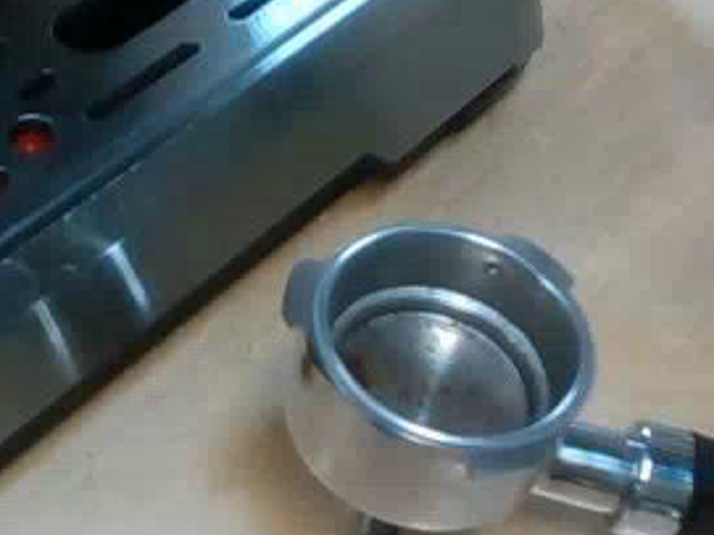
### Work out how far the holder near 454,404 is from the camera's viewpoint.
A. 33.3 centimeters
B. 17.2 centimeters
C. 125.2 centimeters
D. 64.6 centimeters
A.

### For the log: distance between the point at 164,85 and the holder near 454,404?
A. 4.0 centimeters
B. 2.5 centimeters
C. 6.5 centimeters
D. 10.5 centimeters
D.

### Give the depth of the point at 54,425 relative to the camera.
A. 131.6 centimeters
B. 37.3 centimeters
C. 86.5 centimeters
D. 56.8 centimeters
B.

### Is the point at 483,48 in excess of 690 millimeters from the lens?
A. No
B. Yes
A.

